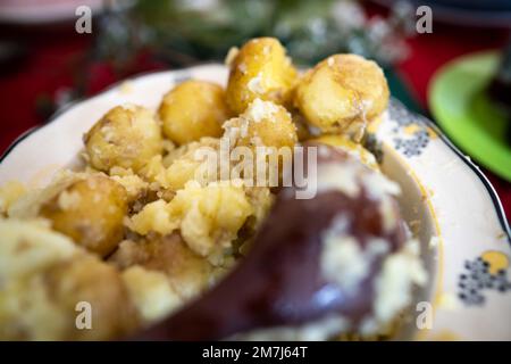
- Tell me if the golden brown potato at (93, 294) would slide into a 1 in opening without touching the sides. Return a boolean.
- false
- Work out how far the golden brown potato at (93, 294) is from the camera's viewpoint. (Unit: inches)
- 12 in
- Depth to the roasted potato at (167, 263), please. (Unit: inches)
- 13 in
